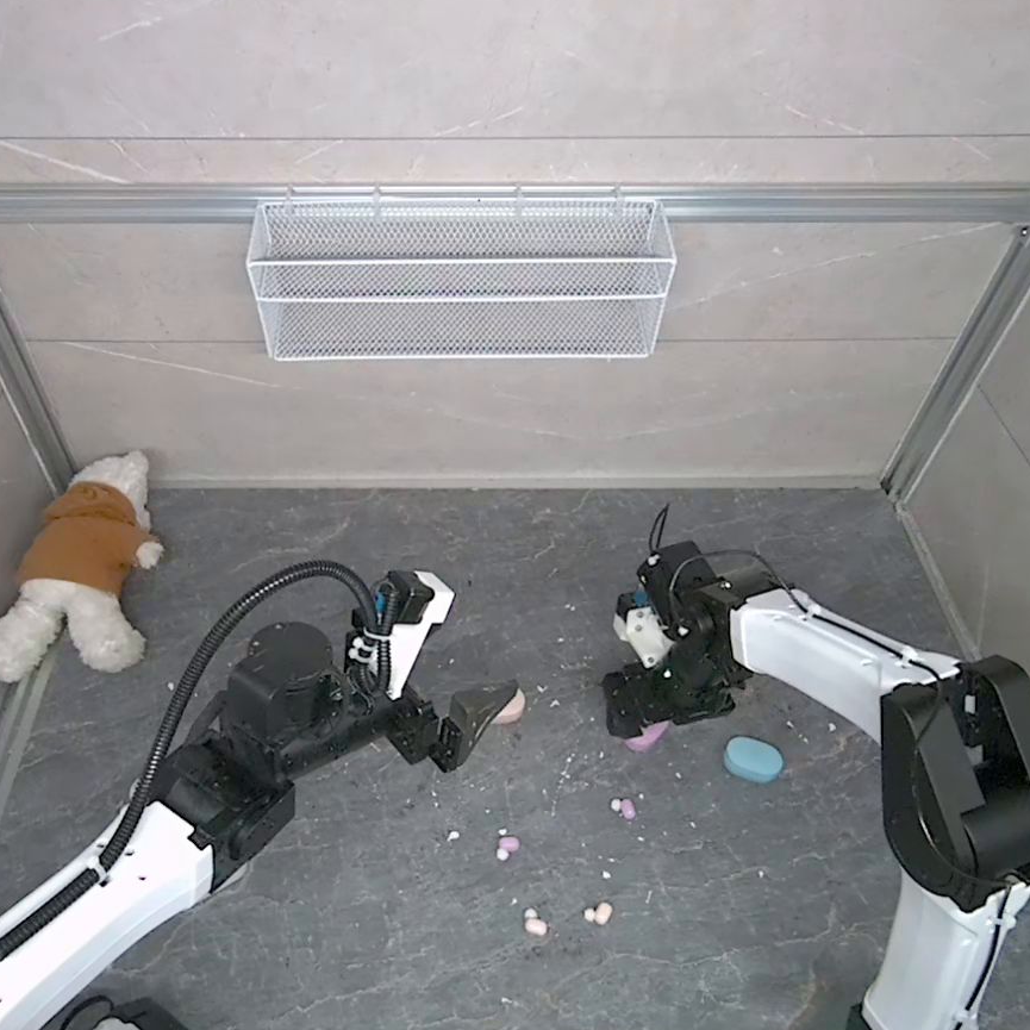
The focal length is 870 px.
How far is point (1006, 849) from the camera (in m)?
0.513
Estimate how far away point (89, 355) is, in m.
1.104
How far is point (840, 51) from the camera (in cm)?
83.6
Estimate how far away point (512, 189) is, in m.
0.925
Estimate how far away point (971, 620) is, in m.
1.137
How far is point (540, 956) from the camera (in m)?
0.832
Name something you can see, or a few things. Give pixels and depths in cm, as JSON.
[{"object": "white wire mesh basket", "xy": [616, 255], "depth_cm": 94.1}, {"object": "white teddy bear brown hoodie", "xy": [87, 542], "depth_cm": 107.0}]
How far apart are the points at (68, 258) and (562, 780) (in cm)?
82.0
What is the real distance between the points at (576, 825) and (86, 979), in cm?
54.9
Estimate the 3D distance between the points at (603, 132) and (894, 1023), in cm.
83.9
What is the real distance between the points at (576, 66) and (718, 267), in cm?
29.2
